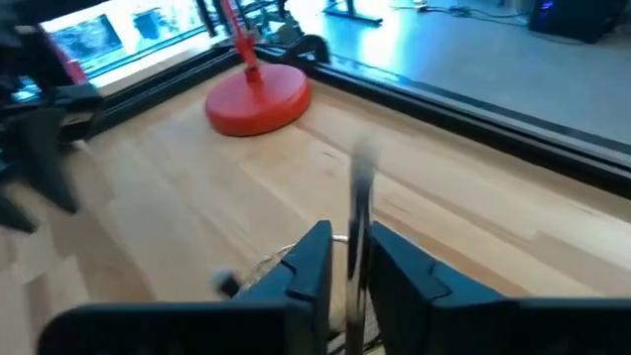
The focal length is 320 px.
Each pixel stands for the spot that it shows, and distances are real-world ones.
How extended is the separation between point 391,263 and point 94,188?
16.23 inches

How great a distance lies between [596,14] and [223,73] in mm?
2575

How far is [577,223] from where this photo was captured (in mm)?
244

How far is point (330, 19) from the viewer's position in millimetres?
3244

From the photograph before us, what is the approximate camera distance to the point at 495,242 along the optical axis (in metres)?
0.24

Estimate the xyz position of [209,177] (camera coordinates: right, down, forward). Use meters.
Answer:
(-0.118, -0.001, 0.362)

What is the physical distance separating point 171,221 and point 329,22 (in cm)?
328.5

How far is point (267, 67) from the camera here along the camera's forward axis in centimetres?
47.9

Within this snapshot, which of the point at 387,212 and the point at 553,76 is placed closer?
the point at 387,212

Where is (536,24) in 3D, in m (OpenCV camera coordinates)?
(1.609, -1.118, 2.287)

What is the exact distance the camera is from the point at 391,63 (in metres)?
2.35

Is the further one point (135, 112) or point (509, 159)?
point (135, 112)

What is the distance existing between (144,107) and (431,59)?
2235 millimetres

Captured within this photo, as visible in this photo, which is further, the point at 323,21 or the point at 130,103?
the point at 323,21

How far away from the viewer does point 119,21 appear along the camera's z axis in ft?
8.82

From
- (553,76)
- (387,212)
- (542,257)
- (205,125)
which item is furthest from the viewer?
(553,76)

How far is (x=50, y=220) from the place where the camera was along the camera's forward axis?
35.2cm

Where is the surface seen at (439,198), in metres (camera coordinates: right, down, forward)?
(0.110, 0.019, 0.284)

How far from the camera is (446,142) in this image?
0.34 meters

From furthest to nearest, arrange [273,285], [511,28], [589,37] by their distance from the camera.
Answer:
[511,28] → [589,37] → [273,285]

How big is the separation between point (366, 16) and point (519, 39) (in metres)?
1.39

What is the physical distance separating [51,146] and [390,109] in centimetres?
33.5

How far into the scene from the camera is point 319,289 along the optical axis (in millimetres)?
64
